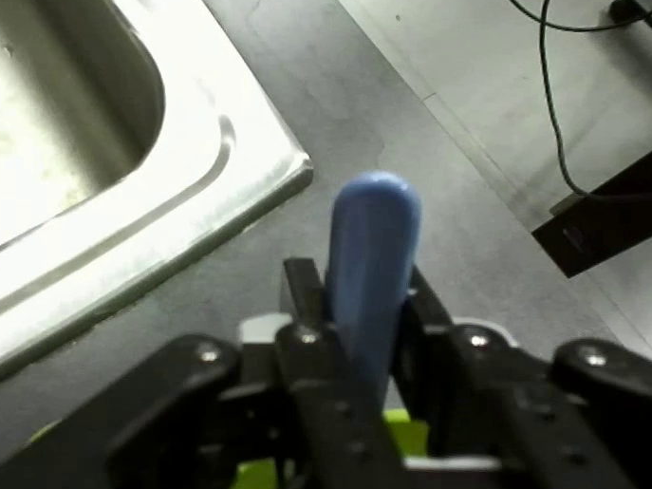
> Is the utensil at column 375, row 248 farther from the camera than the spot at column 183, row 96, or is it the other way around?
the spot at column 183, row 96
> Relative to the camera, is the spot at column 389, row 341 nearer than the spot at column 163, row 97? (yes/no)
yes
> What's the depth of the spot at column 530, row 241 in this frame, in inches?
12 inches
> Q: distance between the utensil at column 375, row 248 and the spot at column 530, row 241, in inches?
7 inches
